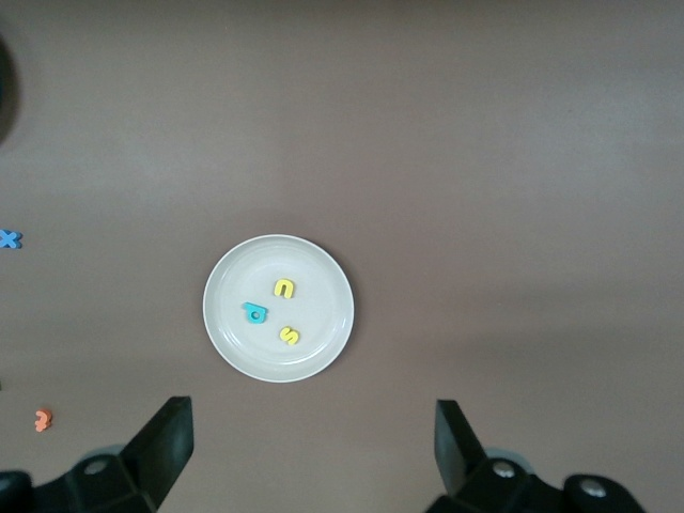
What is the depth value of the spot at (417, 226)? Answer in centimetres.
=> 55.0 cm
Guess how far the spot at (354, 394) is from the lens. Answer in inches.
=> 22.8 in
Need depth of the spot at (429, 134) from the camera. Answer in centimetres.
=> 53.6 cm
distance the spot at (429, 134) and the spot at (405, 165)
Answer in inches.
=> 2.0 in
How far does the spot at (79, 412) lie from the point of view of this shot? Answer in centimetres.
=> 59.5 cm
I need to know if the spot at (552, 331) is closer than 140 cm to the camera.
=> yes
